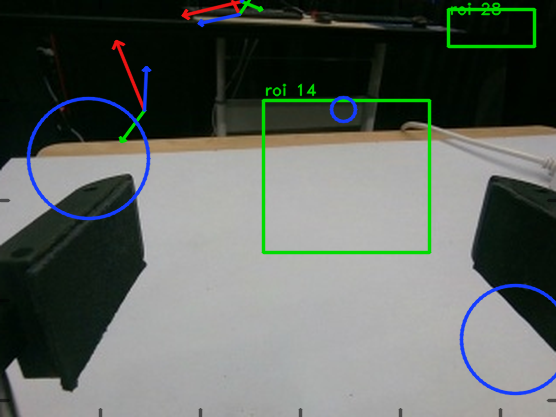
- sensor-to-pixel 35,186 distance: 0.33 m
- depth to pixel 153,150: 0.47 m
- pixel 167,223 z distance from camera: 0.29 m
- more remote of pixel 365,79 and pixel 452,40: Pixel 365,79
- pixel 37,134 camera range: 1.34 m
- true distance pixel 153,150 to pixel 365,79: 1.89 m
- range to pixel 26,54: 1.24 m
